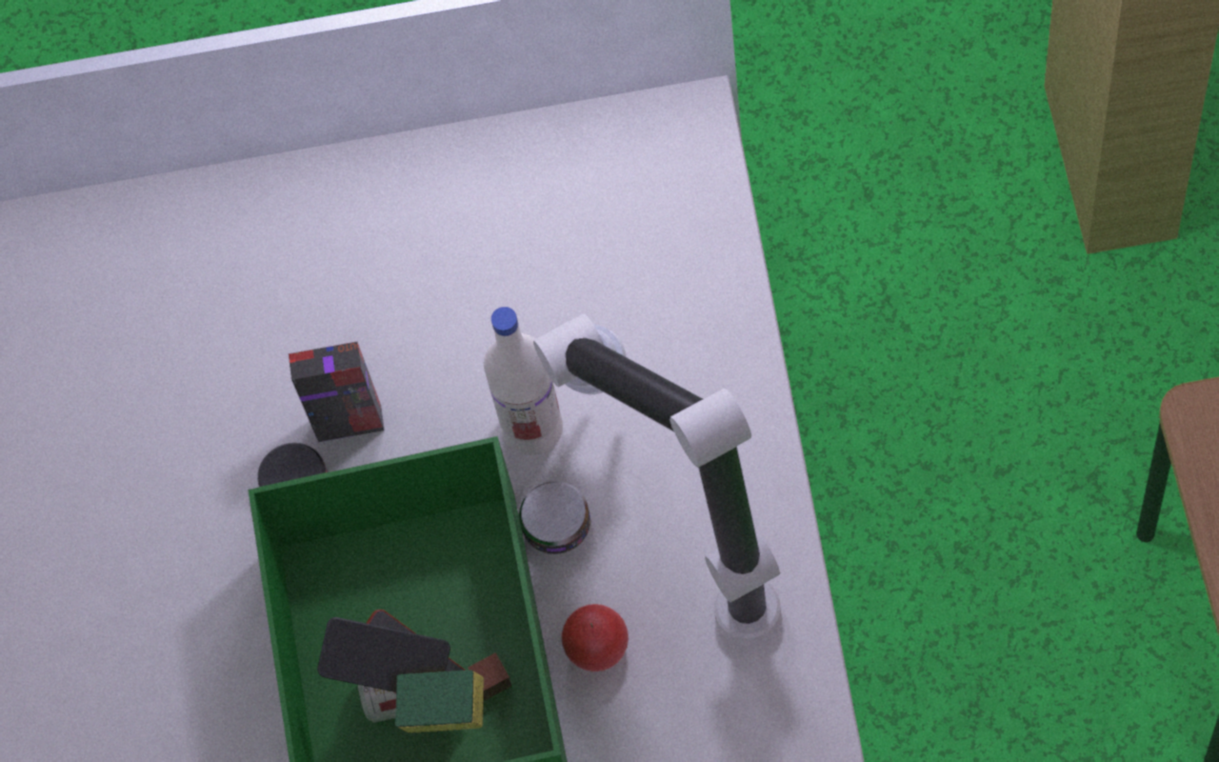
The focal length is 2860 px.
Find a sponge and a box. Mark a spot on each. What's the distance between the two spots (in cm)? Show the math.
Sponge: at (439, 701), depth ≈ 322.6 cm
Box: at (336, 391), depth ≈ 344.2 cm
Offset across the image ≈ 37.5 cm
Depth offset = 344.2 − 322.6 = 21.6 cm
Distance = √(offset across the image² + depth offset²) = √(37.5² + 21.6²) = 43.3 cm
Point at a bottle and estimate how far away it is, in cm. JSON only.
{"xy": [521, 388], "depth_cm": 335.7}
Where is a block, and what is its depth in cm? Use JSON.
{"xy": [491, 675], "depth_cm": 336.9}
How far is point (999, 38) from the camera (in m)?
4.668
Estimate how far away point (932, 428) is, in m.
4.379
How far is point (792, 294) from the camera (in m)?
4.498
